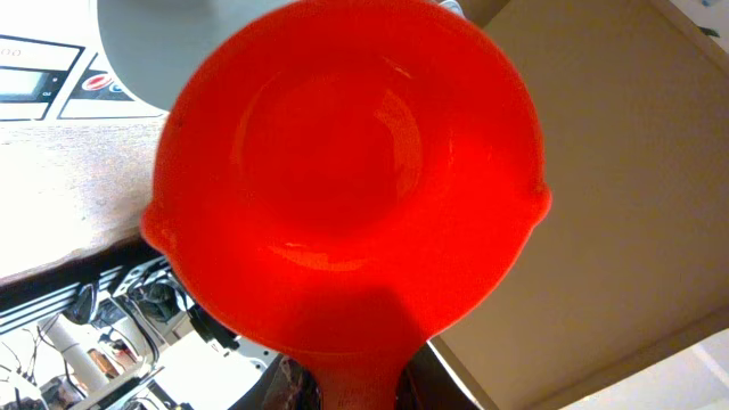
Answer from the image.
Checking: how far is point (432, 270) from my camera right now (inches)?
3.8 inches.
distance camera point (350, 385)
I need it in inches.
2.9 inches.
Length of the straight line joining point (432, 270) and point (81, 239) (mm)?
371 millimeters.
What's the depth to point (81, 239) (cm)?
33.9 centimeters.
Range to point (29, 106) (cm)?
17.9 centimeters.
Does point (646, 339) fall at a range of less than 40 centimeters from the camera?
No.
